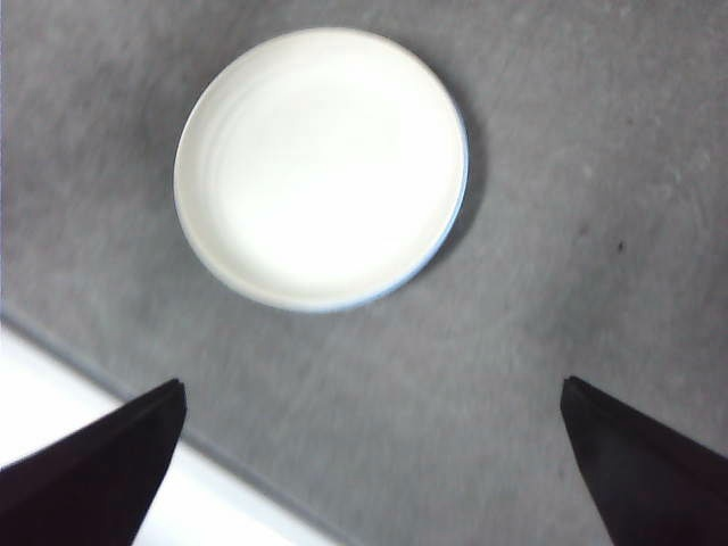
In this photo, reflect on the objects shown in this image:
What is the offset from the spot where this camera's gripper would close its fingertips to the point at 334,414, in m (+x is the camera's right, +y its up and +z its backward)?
(-0.027, -0.068, -0.226)

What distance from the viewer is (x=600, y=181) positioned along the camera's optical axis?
33.7 cm

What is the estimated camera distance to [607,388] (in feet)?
1.033

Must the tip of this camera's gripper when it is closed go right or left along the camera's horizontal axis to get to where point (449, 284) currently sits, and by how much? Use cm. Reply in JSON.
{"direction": "right", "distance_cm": 5.1}

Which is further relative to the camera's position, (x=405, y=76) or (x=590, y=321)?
(x=405, y=76)

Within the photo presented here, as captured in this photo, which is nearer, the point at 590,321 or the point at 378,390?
the point at 590,321

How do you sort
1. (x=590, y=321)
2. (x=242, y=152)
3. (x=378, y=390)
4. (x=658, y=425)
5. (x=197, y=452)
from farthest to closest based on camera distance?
(x=242, y=152) → (x=197, y=452) → (x=378, y=390) → (x=590, y=321) → (x=658, y=425)

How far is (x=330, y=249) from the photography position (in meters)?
0.363

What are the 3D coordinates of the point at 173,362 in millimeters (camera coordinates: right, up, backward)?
(-149, -68, -383)

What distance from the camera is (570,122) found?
348 millimetres

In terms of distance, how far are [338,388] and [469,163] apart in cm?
18.1

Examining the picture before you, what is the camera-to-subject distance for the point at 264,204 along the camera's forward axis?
0.381 m

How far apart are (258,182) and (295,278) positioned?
8.2 centimetres

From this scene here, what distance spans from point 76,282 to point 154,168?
11.0cm

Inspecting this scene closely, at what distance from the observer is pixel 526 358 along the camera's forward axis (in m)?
0.328

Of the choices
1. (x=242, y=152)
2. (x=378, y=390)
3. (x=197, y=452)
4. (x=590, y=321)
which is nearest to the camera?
(x=590, y=321)

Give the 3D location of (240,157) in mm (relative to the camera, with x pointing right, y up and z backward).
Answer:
(-101, 87, -393)

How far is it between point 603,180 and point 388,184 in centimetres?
14.2

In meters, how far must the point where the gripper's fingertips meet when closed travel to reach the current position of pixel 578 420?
0.045

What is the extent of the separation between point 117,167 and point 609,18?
0.390 meters

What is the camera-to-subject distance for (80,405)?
1.293 ft

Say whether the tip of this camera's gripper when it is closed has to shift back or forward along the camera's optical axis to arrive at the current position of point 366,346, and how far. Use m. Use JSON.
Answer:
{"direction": "forward", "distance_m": 0.229}

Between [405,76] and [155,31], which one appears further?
[155,31]

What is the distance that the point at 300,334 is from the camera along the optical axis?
36.5cm

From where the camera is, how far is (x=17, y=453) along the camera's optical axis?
0.398 m

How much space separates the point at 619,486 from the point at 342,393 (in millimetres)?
264

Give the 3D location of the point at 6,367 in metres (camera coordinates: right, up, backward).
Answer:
(-0.296, -0.078, -0.414)
